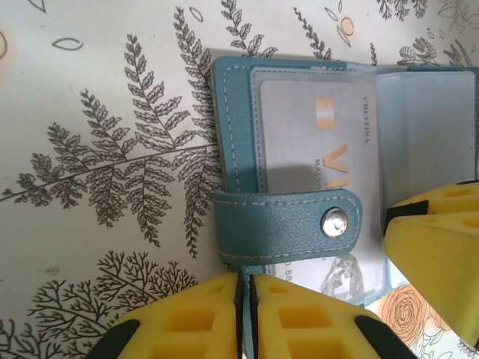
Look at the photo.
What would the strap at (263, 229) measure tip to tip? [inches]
1.8

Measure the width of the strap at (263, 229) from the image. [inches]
0.8

